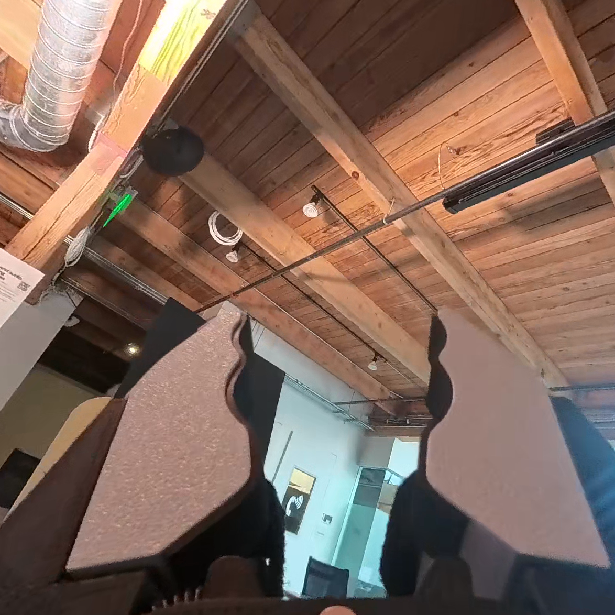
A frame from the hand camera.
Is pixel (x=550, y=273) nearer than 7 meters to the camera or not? yep
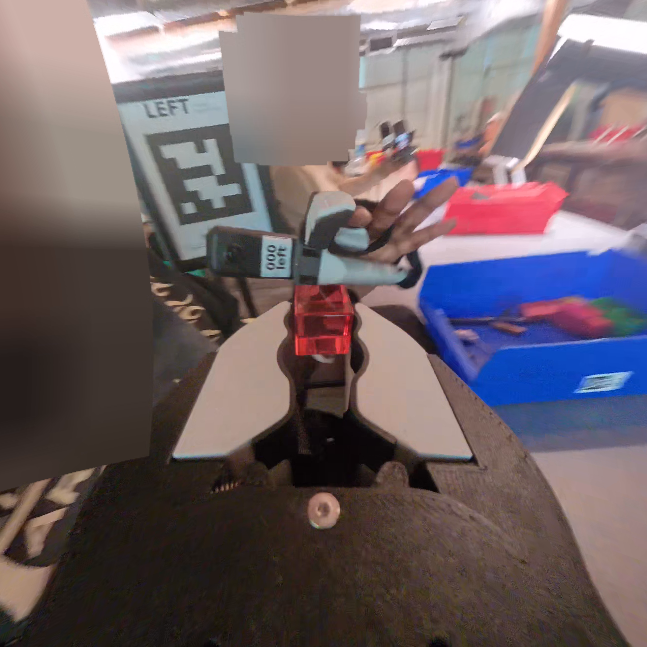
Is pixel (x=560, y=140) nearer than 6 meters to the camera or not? yep
